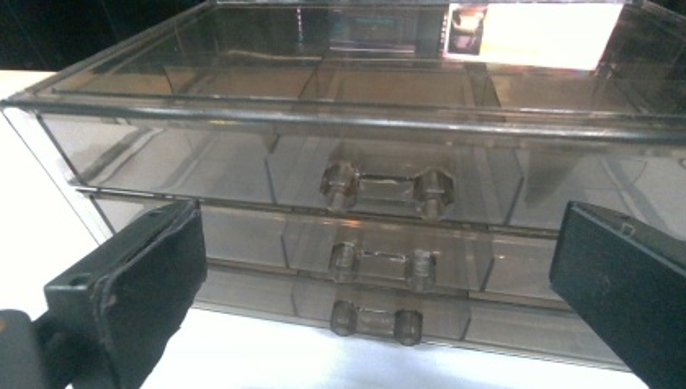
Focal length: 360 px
Find the real distance, not the image one, between the surface at (x=397, y=182) and the bottom handle at (x=379, y=319). (Unit: centimeters) Just the number.
6.8
Find the real distance, not the image one, between the surface at (x=188, y=23) and the top handle at (x=387, y=190). (Unit: centimeters) Just the number.
14.8
Find the real distance, not the image one, between the surface at (x=528, y=348) and the surface at (x=572, y=121). (Unit: centimeters) Just the number.
9.7
Find the real distance, not the image one, between the surface at (x=644, y=339) and the surface at (x=320, y=363). (Unit: centimeters) Just the number.
11.2
I'd like the distance from the camera to the surface at (x=188, y=23). (Unit: centimeters) Just the number.
17.9
how far away is the top handle at (x=387, y=190) from the camera in this shot
(Unit: centimeters) Just the number.
10.0
So how far away from us is the bottom handle at (x=379, y=319) in this picture, in centimeters? Just the number.
14.2
Would the surface at (x=320, y=363) be more than 30 cm from the camera in this shot?
nope
